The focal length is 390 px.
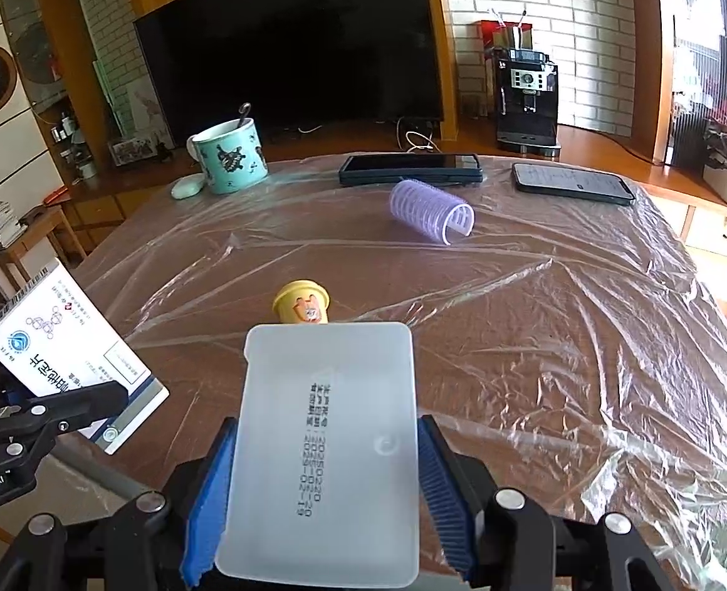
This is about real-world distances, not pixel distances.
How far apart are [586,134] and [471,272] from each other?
5.016 ft

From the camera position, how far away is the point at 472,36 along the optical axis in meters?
1.31

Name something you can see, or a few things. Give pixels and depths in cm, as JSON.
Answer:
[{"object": "translucent white plastic tray", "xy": [328, 452], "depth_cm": 9.6}, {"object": "purple hair roller", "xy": [431, 211], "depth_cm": 30.4}, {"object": "white earbud case", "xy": [187, 187], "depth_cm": 48.5}, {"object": "spoon", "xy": [244, 109], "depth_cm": 40.1}, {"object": "table", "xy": [569, 321], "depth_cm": 23.3}, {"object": "small yellow cup", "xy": [303, 302], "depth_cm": 23.4}]

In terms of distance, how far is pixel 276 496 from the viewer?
89mm

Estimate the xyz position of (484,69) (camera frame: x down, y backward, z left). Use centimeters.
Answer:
(-96.9, -138.8, -52.9)

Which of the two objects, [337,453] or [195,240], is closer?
[337,453]

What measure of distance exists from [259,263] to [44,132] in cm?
287.3

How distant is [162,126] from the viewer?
176.9cm

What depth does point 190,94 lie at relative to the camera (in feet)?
4.63

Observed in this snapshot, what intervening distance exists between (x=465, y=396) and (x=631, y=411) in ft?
0.34

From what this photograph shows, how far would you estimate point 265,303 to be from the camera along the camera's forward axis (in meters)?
0.28

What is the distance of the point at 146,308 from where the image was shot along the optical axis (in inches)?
11.94

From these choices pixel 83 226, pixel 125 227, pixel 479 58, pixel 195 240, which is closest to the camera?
pixel 195 240

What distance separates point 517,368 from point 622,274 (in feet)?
0.48

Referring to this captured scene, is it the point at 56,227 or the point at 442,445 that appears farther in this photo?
the point at 56,227

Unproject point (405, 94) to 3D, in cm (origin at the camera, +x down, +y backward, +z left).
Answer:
(-72.7, -126.3, -16.4)

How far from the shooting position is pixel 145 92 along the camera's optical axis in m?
1.79

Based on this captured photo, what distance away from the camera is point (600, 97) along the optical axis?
129.7cm
